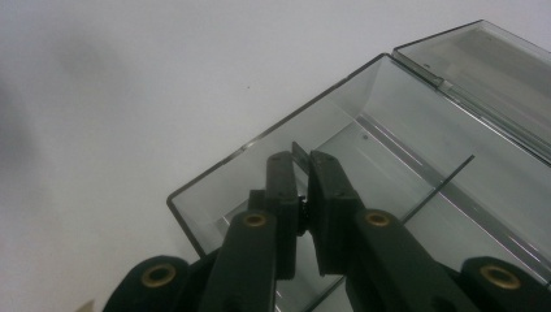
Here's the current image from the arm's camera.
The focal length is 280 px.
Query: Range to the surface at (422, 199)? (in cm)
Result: 14.8
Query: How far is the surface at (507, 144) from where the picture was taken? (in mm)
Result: 122
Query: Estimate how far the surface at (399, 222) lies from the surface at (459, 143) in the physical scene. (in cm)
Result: 12.1
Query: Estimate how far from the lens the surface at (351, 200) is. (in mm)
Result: 72
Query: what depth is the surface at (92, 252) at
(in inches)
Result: 5.7
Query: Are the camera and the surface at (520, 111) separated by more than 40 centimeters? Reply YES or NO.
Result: NO
